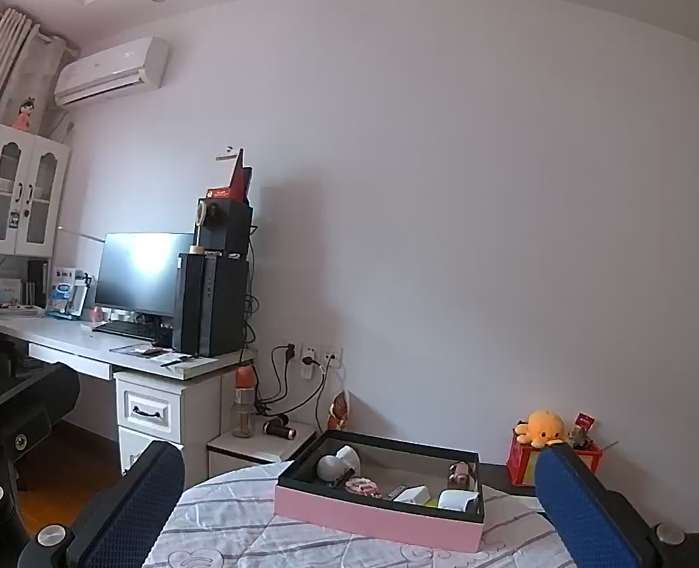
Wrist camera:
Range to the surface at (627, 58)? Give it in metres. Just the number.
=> 1.472
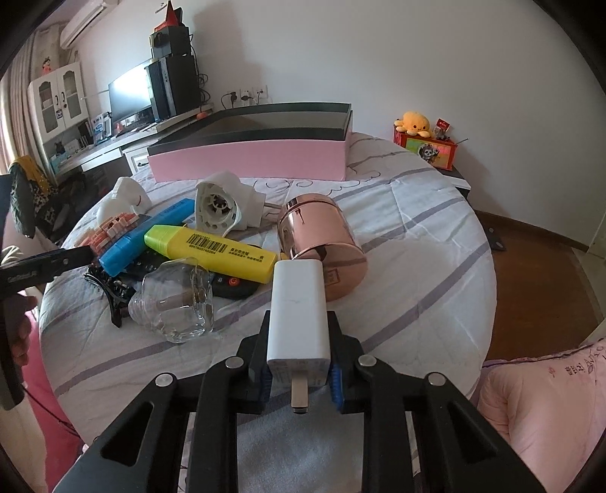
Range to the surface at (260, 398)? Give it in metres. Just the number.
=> 0.063
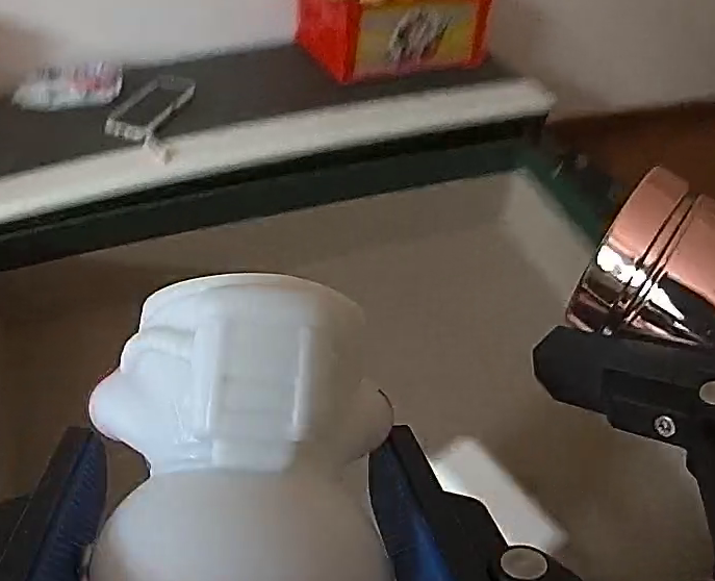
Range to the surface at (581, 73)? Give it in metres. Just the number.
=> 1.681
